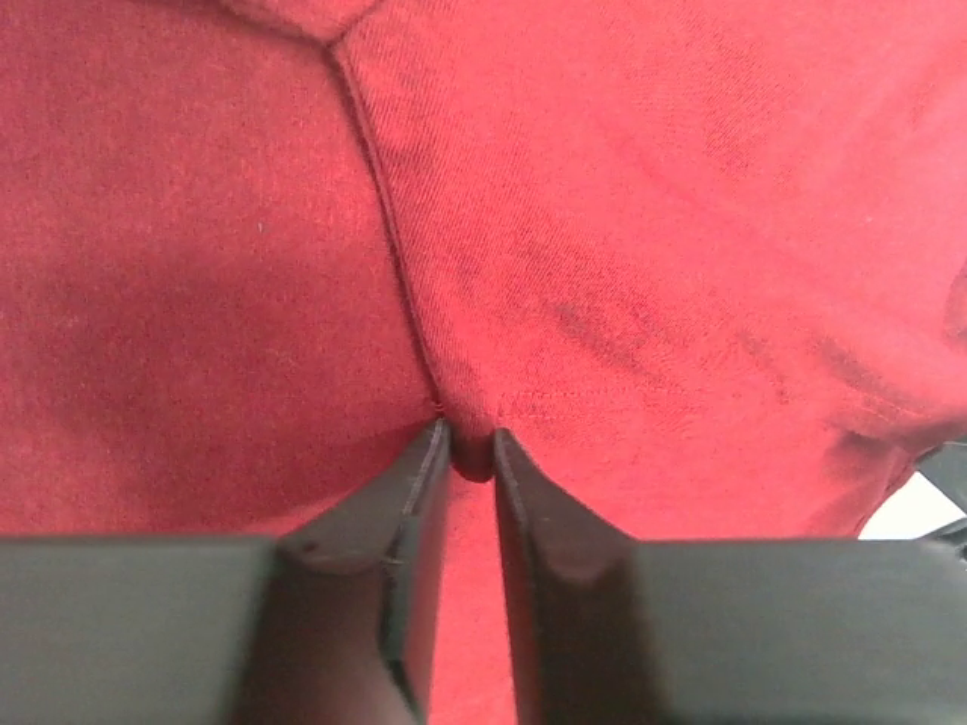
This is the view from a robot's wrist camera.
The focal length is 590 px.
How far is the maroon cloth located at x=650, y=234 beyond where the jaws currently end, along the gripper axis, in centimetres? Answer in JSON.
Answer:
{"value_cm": 2.6}
